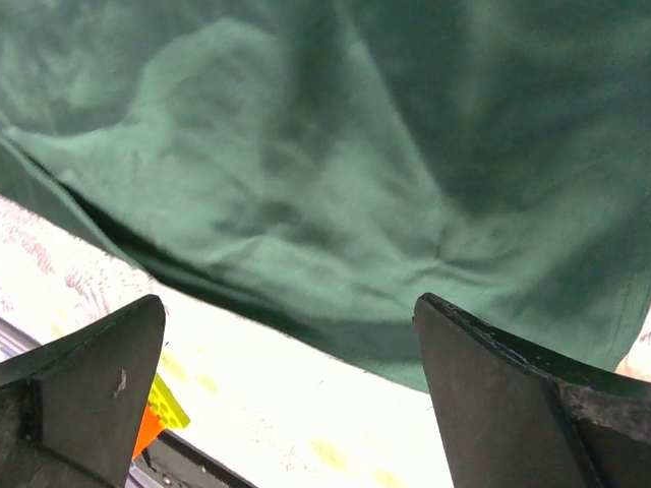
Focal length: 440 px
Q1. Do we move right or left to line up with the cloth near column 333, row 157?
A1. right

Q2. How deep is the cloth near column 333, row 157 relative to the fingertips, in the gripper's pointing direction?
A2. 2 inches

